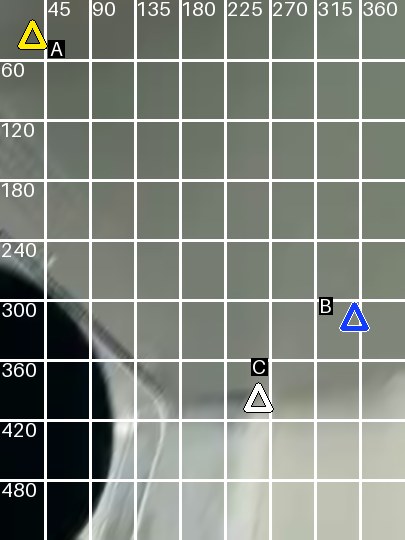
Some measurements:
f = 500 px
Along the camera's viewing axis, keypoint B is 12 inches out.
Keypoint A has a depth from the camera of 9 inches.
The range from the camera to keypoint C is 17 inches.
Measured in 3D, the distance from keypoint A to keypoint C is 12 inches.
